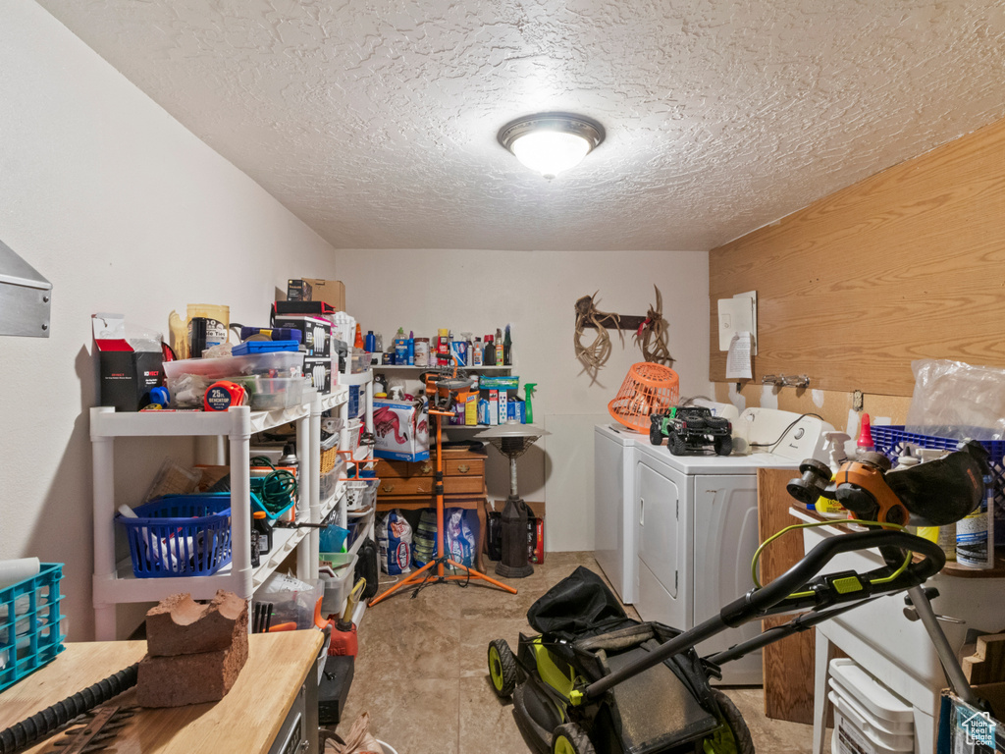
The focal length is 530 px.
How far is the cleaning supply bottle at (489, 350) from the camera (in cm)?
378.6
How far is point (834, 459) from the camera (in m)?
2.092
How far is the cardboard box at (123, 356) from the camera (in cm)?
139.2
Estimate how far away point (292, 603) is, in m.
1.865
